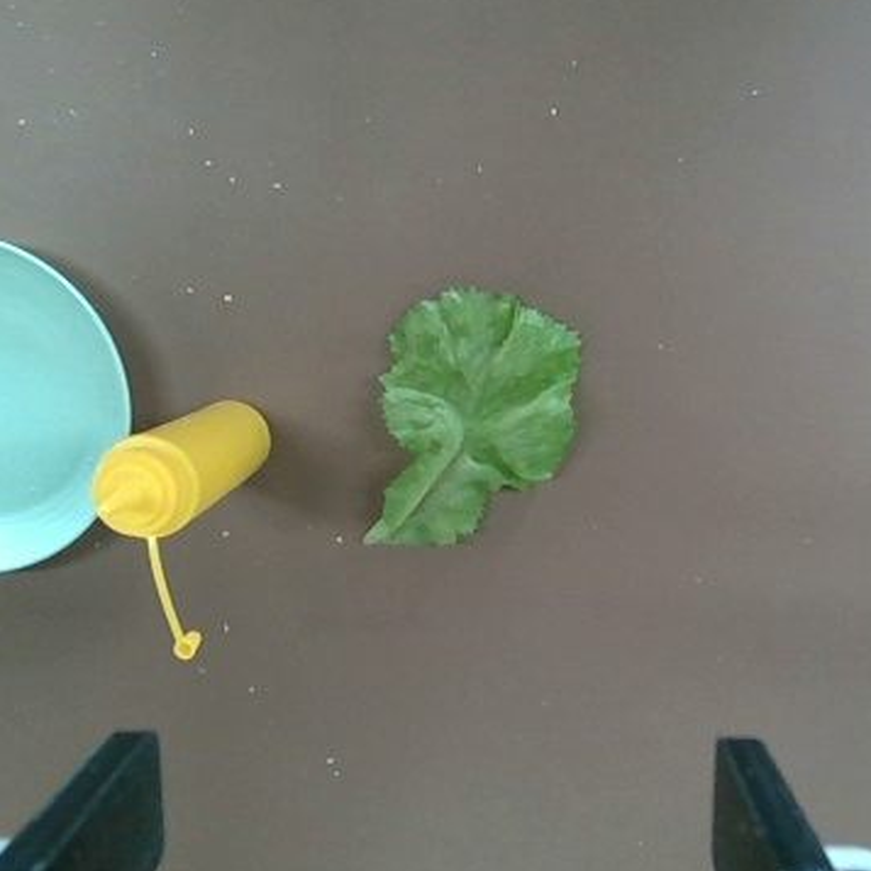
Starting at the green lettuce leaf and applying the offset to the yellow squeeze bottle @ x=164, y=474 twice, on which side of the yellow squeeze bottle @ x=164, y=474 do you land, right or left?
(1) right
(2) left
(2)
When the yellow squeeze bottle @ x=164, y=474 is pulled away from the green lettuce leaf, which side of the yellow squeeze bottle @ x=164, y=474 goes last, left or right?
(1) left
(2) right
(2)
